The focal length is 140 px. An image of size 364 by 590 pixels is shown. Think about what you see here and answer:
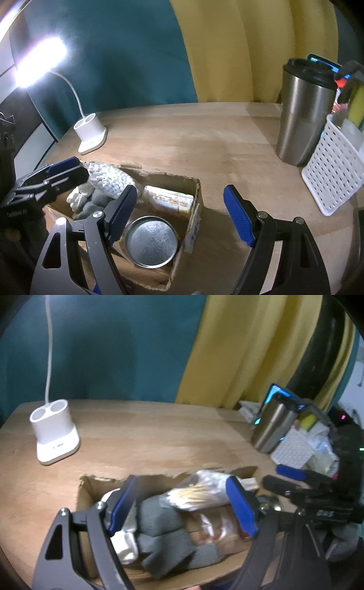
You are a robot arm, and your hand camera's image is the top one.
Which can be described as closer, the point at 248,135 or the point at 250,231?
the point at 250,231

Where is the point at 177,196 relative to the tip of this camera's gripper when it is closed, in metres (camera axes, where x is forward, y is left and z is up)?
(0.022, 0.005, -0.018)

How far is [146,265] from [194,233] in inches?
2.50

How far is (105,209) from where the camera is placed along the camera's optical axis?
77mm

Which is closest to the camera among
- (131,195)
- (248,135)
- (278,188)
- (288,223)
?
(288,223)

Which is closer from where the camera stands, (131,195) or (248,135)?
(131,195)

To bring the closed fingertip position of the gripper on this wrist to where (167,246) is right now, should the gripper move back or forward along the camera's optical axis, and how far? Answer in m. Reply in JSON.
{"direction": "back", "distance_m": 0.026}

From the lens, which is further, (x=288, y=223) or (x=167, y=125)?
(x=167, y=125)

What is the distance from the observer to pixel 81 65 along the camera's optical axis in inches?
13.93

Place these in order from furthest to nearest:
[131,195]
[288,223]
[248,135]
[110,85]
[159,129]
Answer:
[110,85]
[159,129]
[248,135]
[131,195]
[288,223]

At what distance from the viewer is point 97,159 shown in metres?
0.320

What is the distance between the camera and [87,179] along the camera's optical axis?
119mm

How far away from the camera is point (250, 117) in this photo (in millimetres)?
302

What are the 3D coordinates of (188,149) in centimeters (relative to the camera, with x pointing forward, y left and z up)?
(27.5, -1.5, -0.3)

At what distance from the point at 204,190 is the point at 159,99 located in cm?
33.1

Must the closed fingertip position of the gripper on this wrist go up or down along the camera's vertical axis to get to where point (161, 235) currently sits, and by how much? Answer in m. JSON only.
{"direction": "down", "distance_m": 0.044}

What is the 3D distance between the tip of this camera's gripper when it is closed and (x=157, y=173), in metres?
0.040

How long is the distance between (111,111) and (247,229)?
1.919 feet

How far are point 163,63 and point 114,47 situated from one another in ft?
0.525

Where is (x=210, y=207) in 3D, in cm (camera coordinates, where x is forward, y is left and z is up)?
(18.4, -4.2, -8.4)

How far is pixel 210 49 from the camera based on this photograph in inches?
10.09

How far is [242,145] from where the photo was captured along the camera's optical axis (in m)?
0.249

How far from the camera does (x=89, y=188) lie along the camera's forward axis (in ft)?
0.688

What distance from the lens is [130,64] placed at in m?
0.338

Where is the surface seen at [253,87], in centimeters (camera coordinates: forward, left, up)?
(30.8, -19.3, 16.2)

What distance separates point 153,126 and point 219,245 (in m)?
0.312

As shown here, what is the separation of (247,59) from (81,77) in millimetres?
575
